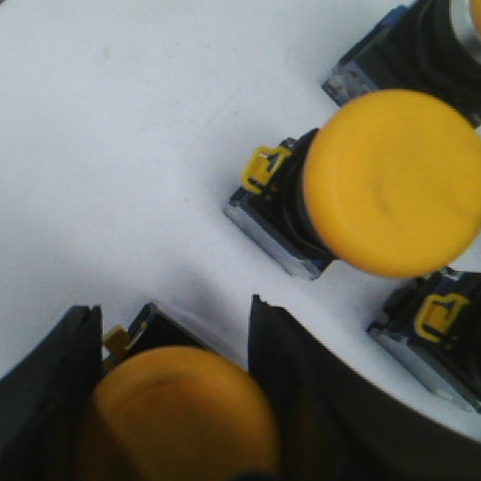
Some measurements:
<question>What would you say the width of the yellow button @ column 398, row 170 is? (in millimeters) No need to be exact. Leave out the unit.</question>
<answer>37</answer>
